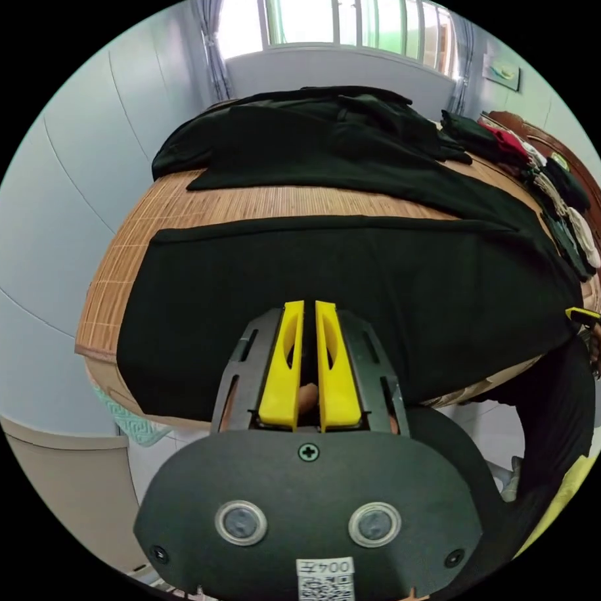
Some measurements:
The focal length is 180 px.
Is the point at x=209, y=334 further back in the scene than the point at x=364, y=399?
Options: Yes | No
Yes
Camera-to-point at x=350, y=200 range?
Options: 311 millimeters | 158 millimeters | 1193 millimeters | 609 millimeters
311 millimeters
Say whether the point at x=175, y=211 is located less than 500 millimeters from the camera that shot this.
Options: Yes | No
Yes
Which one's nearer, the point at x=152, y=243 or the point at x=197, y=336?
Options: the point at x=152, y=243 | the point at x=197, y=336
the point at x=197, y=336
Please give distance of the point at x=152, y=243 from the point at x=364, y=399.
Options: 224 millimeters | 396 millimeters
396 millimeters
